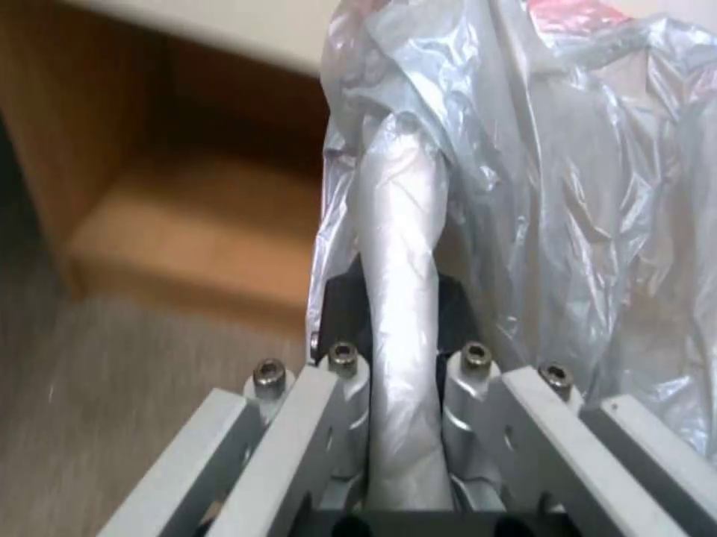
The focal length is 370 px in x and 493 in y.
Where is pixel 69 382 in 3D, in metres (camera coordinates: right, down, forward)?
(-0.299, 0.089, 0.369)

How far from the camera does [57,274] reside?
429 mm

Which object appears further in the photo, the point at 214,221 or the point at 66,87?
the point at 214,221

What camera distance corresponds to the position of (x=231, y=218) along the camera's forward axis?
458 mm

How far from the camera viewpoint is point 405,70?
0.416 feet

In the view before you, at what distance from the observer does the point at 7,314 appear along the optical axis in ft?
1.283

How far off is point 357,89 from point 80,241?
1.300 ft

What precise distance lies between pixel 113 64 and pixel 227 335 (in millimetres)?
274

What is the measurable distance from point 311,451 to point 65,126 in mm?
428

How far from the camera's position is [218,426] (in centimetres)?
7.4

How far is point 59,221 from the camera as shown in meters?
0.375

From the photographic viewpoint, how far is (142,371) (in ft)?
1.289

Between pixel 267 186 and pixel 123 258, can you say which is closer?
pixel 123 258

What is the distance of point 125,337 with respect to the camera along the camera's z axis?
40.9cm

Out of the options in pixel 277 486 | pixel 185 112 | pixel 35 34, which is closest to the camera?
pixel 277 486

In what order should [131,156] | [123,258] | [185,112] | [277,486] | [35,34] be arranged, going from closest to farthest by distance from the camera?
[277,486] → [35,34] → [123,258] → [131,156] → [185,112]

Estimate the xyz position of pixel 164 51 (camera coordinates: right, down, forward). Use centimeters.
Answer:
(-28.3, -23.9, 52.3)

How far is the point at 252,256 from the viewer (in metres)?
0.431

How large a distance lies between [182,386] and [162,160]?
239 mm

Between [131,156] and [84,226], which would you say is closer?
[84,226]

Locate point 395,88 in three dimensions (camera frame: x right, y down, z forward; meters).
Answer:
(0.013, -0.048, 0.128)

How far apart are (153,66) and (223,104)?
0.108m
